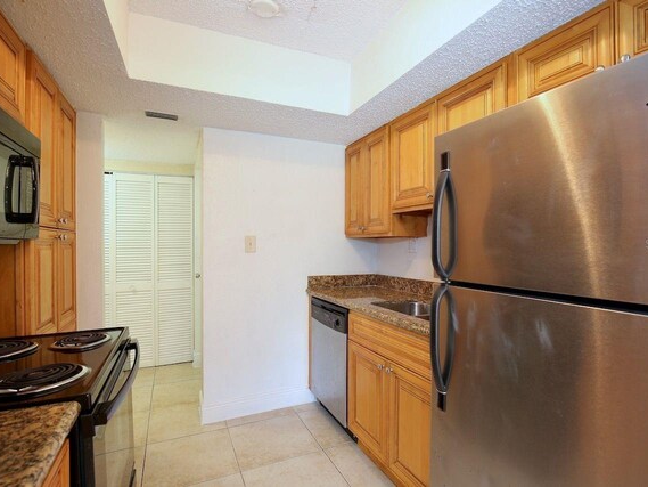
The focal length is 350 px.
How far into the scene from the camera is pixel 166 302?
373 centimetres

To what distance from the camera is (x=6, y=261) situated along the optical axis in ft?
4.77

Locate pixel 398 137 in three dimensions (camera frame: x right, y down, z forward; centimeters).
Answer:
(50, -71, 231)

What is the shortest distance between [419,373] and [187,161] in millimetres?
3157

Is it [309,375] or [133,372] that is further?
[309,375]

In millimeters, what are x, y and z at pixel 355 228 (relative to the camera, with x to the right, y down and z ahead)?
(263, -120, 2811)

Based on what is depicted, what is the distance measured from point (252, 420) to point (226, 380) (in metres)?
0.35

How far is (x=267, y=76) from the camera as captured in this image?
210cm

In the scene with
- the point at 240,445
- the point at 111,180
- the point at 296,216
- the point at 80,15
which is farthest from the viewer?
the point at 111,180

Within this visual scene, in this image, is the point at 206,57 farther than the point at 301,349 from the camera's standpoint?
No

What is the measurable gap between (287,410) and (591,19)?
113 inches

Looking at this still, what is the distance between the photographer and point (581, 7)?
47.3 inches

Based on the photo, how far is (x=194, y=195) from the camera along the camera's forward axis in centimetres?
378

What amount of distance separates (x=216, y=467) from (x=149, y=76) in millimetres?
2192

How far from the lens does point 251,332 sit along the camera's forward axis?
2699 mm

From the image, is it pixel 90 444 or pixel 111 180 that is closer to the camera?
pixel 90 444

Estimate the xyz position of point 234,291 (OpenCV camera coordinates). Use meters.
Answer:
(-0.68, 0.36, 2.65)

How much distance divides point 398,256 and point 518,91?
1575 mm

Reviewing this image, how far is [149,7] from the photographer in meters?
1.77

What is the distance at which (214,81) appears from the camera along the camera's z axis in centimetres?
198

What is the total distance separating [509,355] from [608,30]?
1133mm

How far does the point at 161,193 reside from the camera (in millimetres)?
3674

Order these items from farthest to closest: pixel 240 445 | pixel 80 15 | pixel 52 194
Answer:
pixel 240 445, pixel 52 194, pixel 80 15
